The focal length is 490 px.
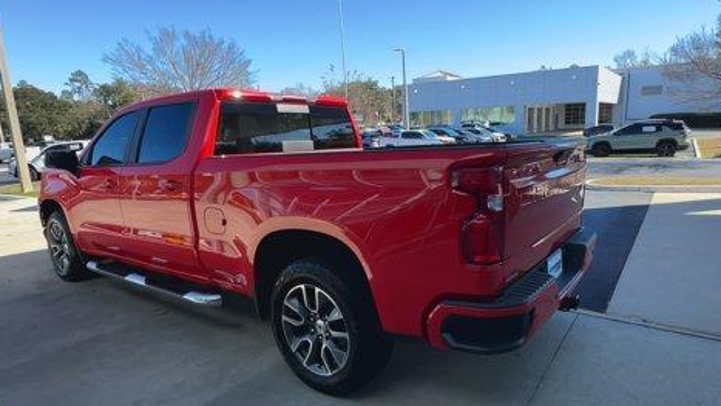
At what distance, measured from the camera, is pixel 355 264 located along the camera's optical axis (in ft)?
9.71

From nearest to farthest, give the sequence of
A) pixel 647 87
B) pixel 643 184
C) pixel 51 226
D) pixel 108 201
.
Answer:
pixel 108 201, pixel 51 226, pixel 643 184, pixel 647 87

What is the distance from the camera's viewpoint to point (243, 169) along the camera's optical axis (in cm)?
329

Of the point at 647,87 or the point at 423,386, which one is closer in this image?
the point at 423,386

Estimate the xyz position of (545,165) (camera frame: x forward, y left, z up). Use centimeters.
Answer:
(283, -109, 22)

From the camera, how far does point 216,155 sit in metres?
3.72

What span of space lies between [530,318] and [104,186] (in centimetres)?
406

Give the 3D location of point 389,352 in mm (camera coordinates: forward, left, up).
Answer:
(3050, -187, -939)

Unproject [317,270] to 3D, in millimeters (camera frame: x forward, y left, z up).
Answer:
(2986, 258, -413)

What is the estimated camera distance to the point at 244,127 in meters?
3.93

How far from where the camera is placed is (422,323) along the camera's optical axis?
8.42 feet

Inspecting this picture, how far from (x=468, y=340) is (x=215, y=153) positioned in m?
2.33

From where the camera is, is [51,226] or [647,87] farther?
[647,87]

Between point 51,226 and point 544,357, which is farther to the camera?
point 51,226

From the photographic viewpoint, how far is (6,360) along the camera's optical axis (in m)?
3.97

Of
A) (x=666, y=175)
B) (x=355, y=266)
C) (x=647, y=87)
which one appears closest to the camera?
(x=355, y=266)

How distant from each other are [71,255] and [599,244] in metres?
6.50

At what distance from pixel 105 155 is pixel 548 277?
419 cm

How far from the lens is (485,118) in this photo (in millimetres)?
49549

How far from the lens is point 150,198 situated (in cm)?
412

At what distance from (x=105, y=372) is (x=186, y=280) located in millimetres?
877

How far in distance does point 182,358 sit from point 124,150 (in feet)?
6.52

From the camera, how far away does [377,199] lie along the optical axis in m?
2.60
